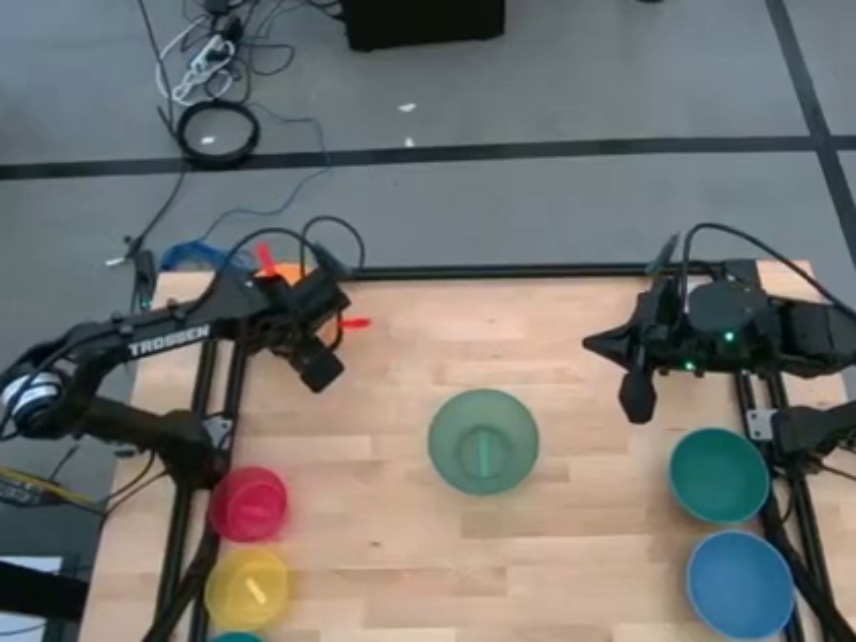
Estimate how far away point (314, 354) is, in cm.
98.1
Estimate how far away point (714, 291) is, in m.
0.650
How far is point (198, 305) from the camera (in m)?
0.761
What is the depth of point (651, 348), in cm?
70.2
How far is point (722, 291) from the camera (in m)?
0.646
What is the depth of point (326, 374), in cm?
96.2
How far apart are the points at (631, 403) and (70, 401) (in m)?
0.596
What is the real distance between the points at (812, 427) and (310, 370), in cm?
71.9
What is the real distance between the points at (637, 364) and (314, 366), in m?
0.477
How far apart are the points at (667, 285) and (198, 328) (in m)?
0.555
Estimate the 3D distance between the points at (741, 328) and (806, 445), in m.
0.351
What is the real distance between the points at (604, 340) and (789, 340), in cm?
20.7
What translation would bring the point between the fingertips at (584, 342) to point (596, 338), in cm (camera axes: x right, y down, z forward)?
1.3, -0.4, -1.5
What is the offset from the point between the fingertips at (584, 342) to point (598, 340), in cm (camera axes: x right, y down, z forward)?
1.5, -0.2, -1.9
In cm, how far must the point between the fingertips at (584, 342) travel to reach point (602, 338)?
2.7
